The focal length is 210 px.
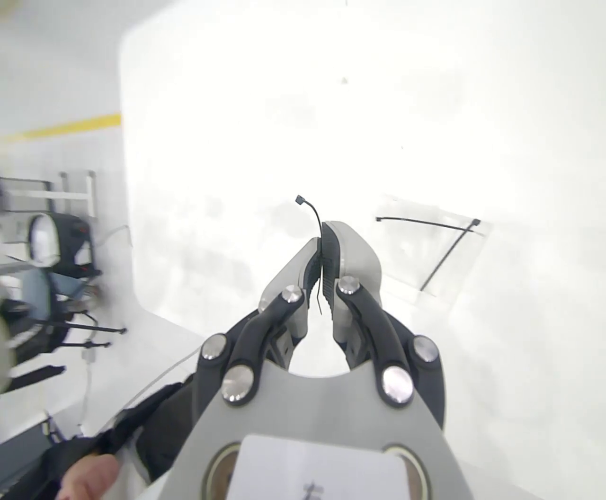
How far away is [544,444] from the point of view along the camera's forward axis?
193mm

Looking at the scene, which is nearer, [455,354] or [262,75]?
[455,354]

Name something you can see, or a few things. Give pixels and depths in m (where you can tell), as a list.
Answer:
- clear sheet (402, 265)
- counter (284, 118): 0.286 m

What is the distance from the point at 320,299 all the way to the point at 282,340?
21.8 cm

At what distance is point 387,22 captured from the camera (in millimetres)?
219

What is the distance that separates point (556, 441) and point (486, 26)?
0.376 m

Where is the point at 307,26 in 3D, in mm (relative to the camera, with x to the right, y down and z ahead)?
(-17, -254, 259)

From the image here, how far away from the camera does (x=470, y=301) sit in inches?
8.27

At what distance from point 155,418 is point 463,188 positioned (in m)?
1.053

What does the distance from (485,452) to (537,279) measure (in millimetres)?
187

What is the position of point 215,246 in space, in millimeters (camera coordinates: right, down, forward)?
(-185, 22, 368)

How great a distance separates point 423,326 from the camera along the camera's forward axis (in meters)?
0.231

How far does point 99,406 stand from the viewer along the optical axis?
8.111ft

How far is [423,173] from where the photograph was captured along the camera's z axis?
21.8 centimetres

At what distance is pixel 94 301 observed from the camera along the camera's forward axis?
2.340 m

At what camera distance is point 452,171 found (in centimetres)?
20.7

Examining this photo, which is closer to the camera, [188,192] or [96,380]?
[188,192]

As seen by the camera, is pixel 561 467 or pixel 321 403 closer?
pixel 321 403
